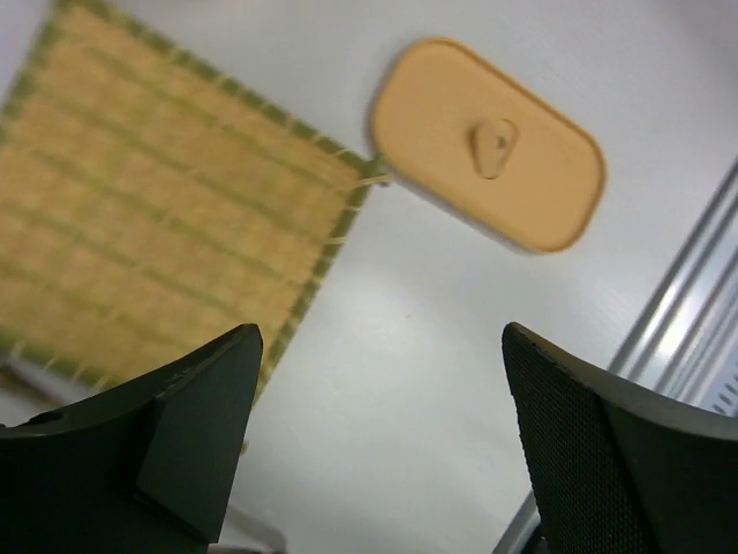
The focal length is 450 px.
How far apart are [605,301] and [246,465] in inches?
12.05

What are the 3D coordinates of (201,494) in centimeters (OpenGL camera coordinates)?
(-4.1, -5.1, -10.4)

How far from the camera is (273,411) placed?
31.2 centimetres

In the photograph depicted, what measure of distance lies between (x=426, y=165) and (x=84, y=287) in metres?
0.24

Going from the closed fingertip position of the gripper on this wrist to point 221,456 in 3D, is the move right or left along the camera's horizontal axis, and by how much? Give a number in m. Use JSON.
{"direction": "left", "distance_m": 0.041}

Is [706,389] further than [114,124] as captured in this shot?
Yes

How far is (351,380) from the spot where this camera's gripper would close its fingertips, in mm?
183

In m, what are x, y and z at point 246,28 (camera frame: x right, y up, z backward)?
(-0.084, 0.163, -0.292)

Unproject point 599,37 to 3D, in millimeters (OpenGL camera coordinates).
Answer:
(176, 189, -351)

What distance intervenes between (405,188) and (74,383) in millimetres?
248

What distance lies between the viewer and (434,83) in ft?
1.04

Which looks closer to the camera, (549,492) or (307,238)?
(549,492)

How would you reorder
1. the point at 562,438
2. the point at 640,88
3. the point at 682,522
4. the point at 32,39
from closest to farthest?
the point at 682,522 → the point at 562,438 → the point at 32,39 → the point at 640,88

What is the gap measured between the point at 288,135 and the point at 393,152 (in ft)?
0.24

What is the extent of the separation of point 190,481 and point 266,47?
0.919ft

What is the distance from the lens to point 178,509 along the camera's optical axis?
93 millimetres

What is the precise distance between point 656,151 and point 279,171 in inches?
12.12

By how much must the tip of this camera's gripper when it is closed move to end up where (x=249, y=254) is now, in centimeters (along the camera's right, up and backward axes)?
(-8.3, 3.4, -14.8)

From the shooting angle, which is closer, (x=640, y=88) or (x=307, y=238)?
(x=307, y=238)

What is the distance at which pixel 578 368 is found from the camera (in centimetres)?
10.3

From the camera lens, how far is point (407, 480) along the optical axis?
339 mm

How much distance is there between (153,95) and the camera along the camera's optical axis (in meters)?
0.28

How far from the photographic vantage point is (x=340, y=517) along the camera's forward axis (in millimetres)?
329

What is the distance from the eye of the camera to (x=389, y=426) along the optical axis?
0.33m

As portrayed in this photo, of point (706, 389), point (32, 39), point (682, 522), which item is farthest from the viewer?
point (706, 389)

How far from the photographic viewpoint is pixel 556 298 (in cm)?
35.8

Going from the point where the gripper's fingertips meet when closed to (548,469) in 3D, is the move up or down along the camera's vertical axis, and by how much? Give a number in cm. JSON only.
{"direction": "down", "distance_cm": 2.7}
